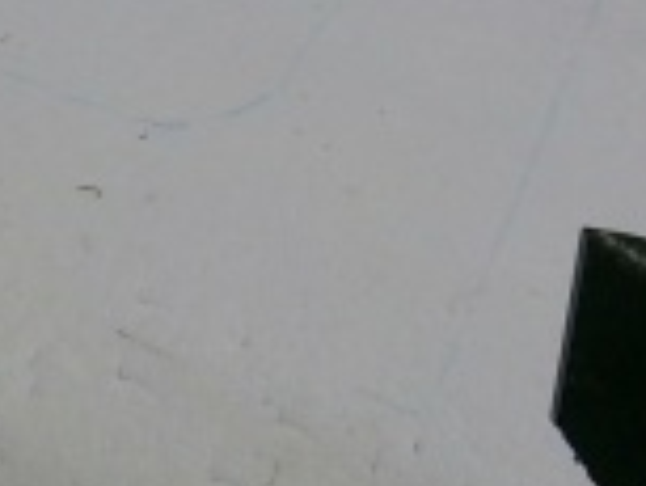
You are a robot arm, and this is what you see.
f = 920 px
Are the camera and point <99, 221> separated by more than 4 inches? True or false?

True.

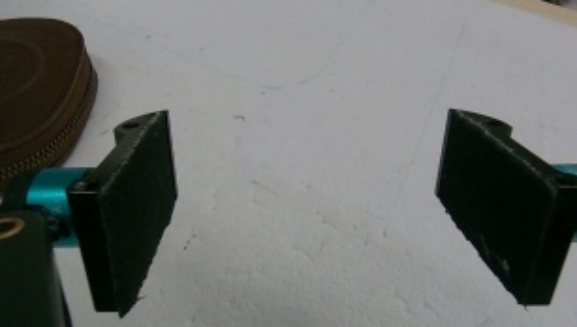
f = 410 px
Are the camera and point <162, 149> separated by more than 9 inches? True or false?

False.

